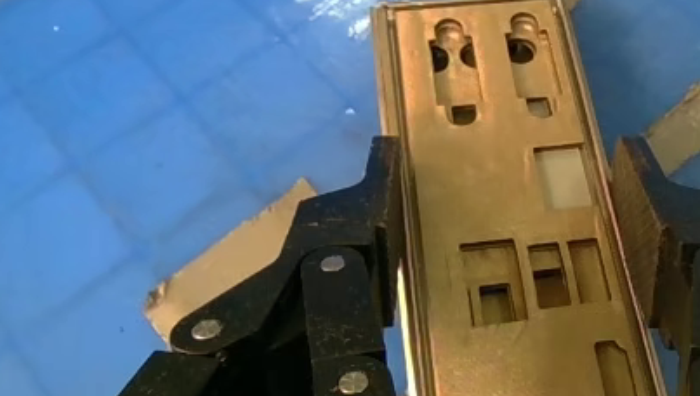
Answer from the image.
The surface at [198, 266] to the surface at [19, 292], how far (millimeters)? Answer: about 39 mm
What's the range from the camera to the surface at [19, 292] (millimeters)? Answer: about 181 mm
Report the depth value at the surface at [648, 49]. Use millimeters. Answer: about 192 mm
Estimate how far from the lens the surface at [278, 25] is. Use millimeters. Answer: about 209 mm
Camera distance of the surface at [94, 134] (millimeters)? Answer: about 199 mm
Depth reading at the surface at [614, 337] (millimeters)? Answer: about 141 mm
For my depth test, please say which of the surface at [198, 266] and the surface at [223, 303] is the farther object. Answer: the surface at [198, 266]
